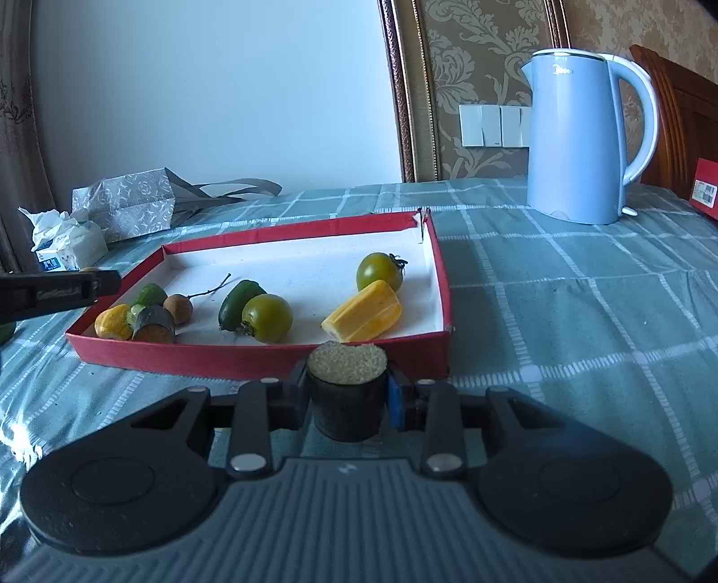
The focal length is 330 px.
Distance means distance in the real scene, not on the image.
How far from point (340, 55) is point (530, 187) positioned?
0.497m

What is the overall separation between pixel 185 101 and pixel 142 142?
7.58 inches

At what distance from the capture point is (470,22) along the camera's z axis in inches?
19.17

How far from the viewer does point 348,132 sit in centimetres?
69.7

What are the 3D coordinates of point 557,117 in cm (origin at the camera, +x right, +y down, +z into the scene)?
(27.3, -21.7, 32.8)

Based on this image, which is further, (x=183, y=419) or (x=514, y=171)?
(x=514, y=171)

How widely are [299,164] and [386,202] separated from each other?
1.149ft

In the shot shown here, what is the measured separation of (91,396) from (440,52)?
756 mm

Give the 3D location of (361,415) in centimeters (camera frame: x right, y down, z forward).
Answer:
(0.6, 4.8, 11.8)

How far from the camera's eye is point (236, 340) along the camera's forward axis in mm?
239

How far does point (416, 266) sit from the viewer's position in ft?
0.971

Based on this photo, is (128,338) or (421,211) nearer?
(128,338)

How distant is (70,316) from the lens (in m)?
0.320

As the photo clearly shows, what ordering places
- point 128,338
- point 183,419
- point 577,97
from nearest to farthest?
point 183,419
point 128,338
point 577,97

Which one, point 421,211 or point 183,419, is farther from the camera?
point 421,211

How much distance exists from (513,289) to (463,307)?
0.051 m

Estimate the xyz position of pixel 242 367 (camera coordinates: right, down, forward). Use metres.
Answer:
(-0.062, 0.050, 0.191)

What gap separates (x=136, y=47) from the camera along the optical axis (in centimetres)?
62.9

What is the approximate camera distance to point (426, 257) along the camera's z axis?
0.306 metres

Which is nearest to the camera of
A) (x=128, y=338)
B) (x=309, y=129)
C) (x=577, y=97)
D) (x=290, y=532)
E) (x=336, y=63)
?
(x=290, y=532)

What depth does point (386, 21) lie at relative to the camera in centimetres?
50.3

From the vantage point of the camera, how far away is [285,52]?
62.3 cm

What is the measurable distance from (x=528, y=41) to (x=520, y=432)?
770 mm
